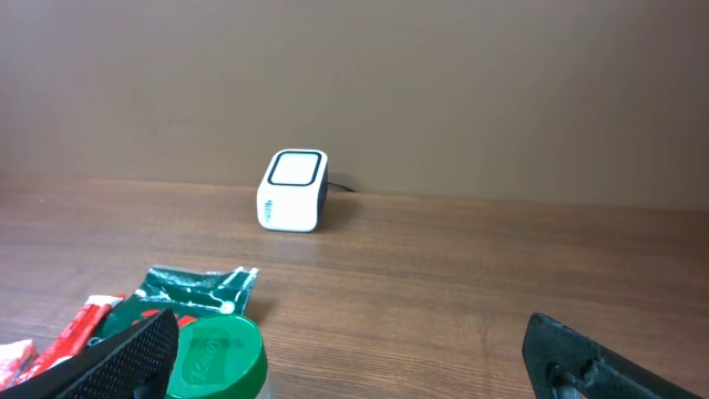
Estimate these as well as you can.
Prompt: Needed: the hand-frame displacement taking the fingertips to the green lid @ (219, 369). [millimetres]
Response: 79 to the left, 112 down, 80 forward

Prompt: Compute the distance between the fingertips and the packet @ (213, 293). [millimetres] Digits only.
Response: 310

